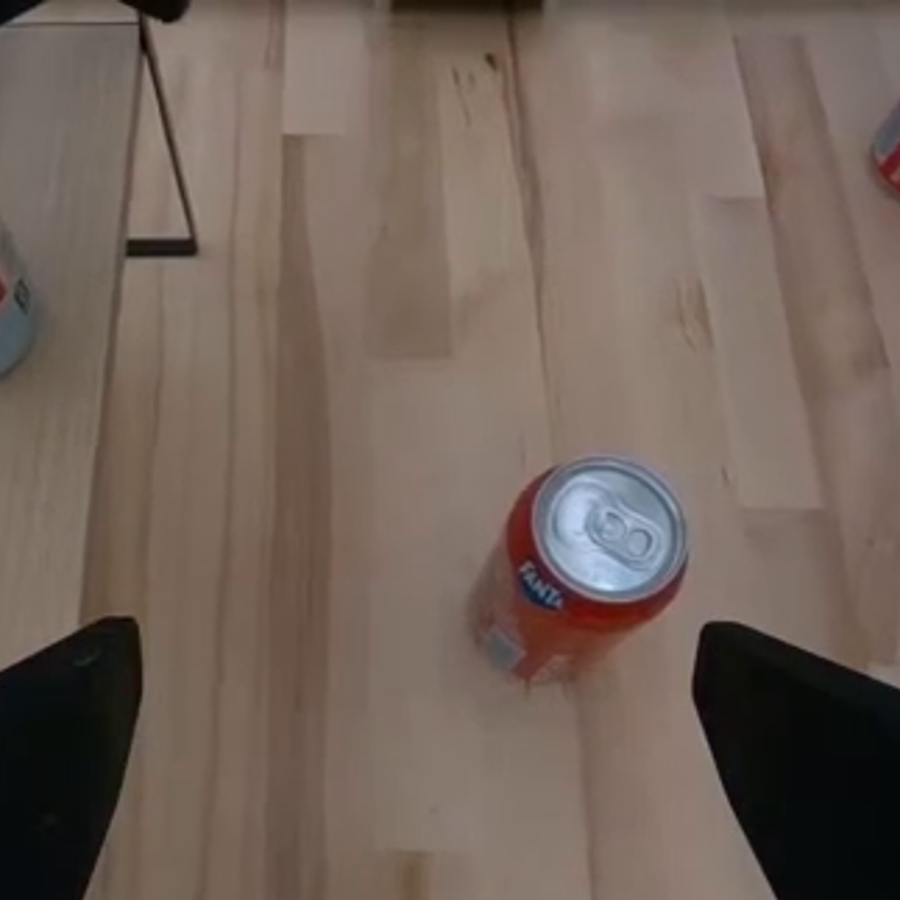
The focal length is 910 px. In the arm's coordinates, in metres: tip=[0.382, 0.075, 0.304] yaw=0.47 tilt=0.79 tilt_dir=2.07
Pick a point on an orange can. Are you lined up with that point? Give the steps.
Orange can: pixel (592, 569)
Going straight down, the gripper lands at: (393, 861)
Error right in the image: about 0.068 m
Error up in the image: about 0.085 m
Image right, in the arm's axes = (cos(yaw), sin(yaw)) = (cos(0.47), sin(0.47)) = (0.892, 0.453)
Image up, in the arm's axes = (-sin(yaw), cos(yaw)) = (-0.453, 0.892)
Move = error right * image right + error up * image up = 0.068 * (0.892, 0.453) + 0.085 * (-0.453, 0.892) = (0.022, 0.107) m
Target = tip + move = (0.382, 0.075) + (0.022, 0.107) = (0.404, 0.182) m
Distance to move = sqrt(0.022^2 + 0.107^2) = 0.109 m
Lined up (within 0.02 m)? 0.109 >= 0.02, so no
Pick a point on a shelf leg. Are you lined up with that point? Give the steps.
Shelf leg: pixel (165, 246)
Going straight down, the gripper lands at: (393, 861)
Error right in the image: about -0.121 m
Error up in the image: about 0.317 m
Image right, in the arm's axes = (cos(yaw), sin(yaw)) = (cos(0.47), sin(0.47)) = (0.892, 0.453)
Image up, in the arm's axes = (-sin(yaw), cos(yaw)) = (-0.453, 0.892)
Move = error right * image right + error up * image up = -0.121 * (0.892, 0.453) + 0.317 * (-0.453, 0.892) = (-0.252, 0.228) m
Target = tip + move = (0.382, 0.075) + (-0.252, 0.228) = (0.130, 0.303) m
Distance to move = sqrt((-0.252)^2 + 0.228^2) = 0.340 m
Lined up (within 0.02 m)? 0.340 >= 0.02, so no
